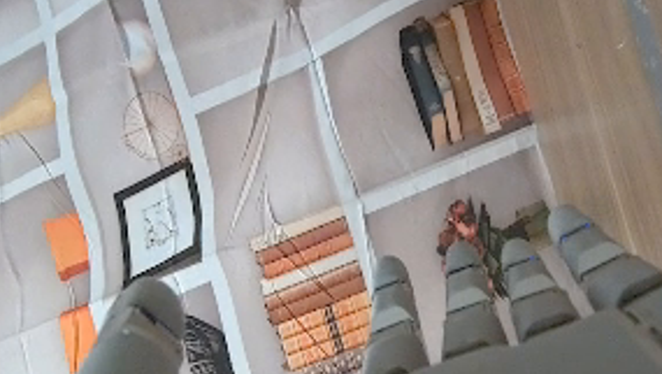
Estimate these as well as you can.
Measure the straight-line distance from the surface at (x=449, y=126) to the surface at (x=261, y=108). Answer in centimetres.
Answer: ~20.5 cm
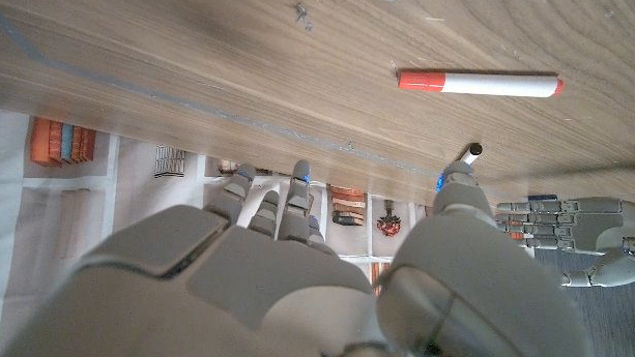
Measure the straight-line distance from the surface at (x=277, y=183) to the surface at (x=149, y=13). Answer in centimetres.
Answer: ~46.2 cm
